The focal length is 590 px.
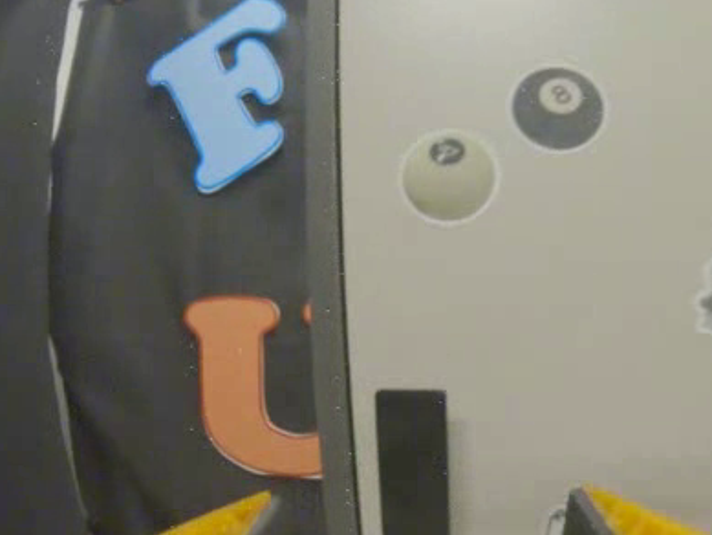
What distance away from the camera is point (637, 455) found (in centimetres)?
19.7

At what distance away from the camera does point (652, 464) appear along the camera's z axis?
195 millimetres

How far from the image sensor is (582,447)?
20.4 cm

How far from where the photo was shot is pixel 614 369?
20.3 centimetres

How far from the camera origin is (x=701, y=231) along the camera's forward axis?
194mm

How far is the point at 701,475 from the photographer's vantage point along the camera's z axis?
0.188m

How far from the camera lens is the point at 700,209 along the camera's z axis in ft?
0.638
